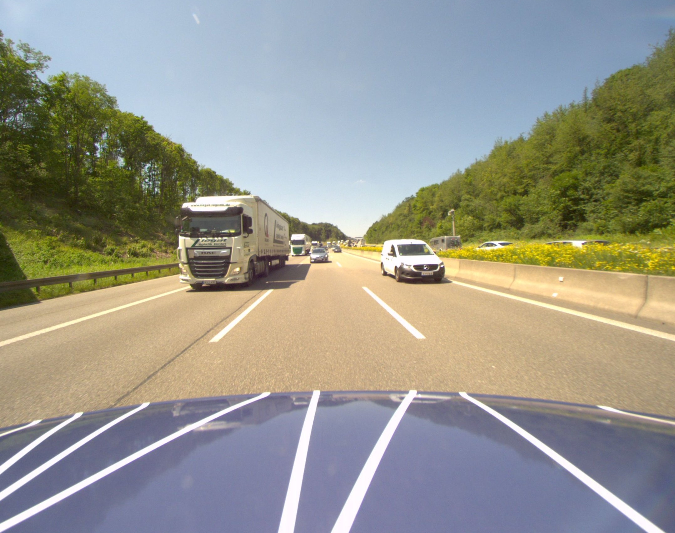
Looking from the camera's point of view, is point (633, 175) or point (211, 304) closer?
point (211, 304)

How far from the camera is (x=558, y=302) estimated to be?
7.36 metres

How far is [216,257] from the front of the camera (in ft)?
33.3

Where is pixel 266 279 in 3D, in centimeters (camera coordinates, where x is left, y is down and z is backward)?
(387, 68, -1504)

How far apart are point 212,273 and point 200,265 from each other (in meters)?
0.55

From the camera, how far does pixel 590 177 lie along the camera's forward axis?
127 ft

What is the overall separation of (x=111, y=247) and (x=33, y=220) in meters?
8.96

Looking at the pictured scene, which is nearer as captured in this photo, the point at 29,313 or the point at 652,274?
the point at 652,274

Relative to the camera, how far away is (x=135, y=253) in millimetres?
29380

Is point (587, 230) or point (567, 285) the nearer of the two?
point (567, 285)

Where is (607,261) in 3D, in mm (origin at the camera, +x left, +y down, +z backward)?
(-6782, -168, -7783)

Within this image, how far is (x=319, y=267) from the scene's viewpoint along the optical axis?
23.2 m

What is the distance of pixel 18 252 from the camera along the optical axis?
59.7ft

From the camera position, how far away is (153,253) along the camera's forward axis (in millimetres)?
32543

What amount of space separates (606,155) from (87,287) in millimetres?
64446

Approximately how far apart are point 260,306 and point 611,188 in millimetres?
42637

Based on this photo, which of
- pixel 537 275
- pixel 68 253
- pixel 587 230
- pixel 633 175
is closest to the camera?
pixel 537 275

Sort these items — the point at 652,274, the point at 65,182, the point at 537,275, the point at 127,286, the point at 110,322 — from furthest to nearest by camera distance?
the point at 65,182 > the point at 127,286 > the point at 537,275 > the point at 110,322 > the point at 652,274

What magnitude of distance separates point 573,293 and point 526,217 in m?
52.4

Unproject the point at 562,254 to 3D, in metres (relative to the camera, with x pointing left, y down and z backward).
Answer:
(-6.25, -0.36, -8.50)

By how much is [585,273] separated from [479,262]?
3599 mm

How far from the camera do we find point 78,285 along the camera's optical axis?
39.2ft

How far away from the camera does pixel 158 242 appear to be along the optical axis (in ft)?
124
